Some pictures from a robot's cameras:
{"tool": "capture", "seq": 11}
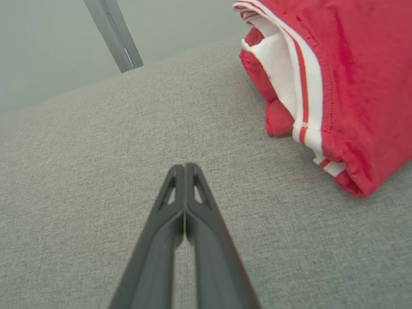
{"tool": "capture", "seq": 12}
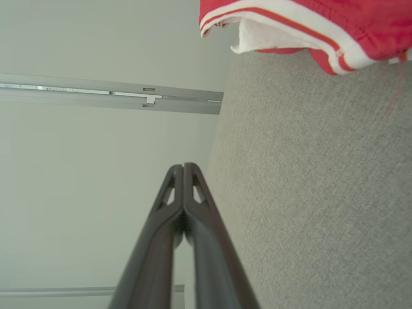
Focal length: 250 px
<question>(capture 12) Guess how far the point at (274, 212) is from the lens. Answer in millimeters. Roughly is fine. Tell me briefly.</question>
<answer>Roughly 249mm from the viewpoint.</answer>
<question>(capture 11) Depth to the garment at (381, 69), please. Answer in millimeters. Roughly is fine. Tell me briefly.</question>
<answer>About 167mm from the camera.</answer>
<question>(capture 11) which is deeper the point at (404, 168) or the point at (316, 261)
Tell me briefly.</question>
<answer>the point at (404, 168)</answer>
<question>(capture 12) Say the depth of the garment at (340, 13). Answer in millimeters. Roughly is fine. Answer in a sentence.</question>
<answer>I'd estimate 133mm.</answer>
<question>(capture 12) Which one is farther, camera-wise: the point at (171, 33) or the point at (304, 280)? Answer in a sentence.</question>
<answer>The point at (171, 33) is further.</answer>
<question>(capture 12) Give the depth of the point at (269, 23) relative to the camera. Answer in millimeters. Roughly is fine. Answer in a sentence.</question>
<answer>The camera is 162mm from the point at (269, 23).</answer>
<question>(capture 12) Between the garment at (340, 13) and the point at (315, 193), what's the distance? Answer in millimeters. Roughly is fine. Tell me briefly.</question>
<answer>Close to 121mm.</answer>
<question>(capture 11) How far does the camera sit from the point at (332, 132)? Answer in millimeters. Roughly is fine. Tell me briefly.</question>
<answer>166mm.</answer>
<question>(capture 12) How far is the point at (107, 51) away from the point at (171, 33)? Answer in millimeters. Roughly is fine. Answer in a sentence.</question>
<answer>They're about 166mm apart.</answer>
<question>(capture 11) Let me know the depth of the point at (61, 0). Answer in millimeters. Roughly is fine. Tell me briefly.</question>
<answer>Somewhere near 590mm.</answer>
